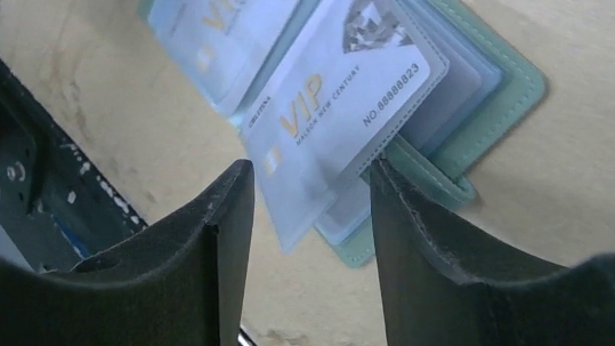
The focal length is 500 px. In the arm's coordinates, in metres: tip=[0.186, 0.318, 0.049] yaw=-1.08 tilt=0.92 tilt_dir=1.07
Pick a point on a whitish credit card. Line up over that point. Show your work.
Whitish credit card: at (362, 66)
Where the gripper would land: (346, 155)
Offset right in the picture: about 0.004 m
Offset up in the picture: about 0.029 m
Picture right, in the arm's axes = (cos(yaw), sin(yaw)) = (cos(-1.08), sin(-1.08)) = (0.471, -0.882)
Picture up, in the arm's axes = (-sin(yaw), cos(yaw)) = (0.882, 0.471)
Move = offset right * picture right + offset up * picture up = 0.004 * (0.471, -0.882) + 0.029 * (0.882, 0.471) = (0.027, 0.010) m
New position = tip + move = (0.186, 0.318) + (0.027, 0.010) = (0.213, 0.328) m
Distance to move = sqrt(0.027^2 + 0.010^2) = 0.029 m
Lined up before the move (within 0.02 m)? 0.029 >= 0.02, so no
